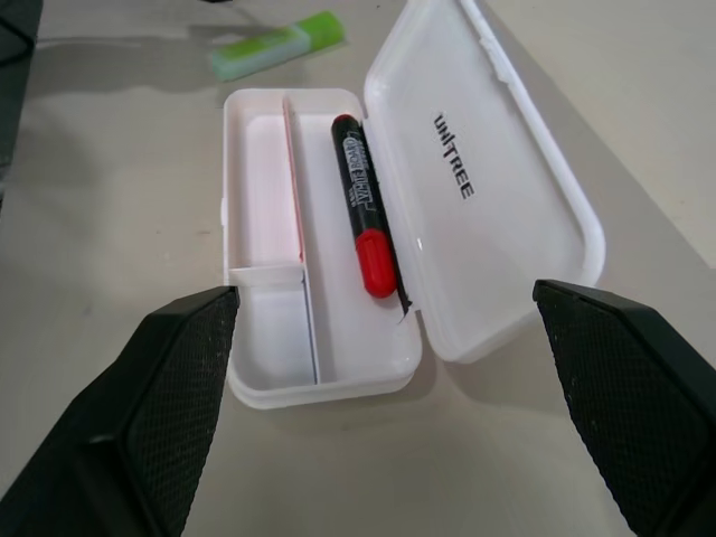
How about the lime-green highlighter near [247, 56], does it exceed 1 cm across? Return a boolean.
true

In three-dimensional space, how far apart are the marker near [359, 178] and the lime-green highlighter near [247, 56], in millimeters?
140 mm

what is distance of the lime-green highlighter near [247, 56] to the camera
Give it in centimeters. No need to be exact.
31 cm

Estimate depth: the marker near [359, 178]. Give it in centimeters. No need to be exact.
24 cm

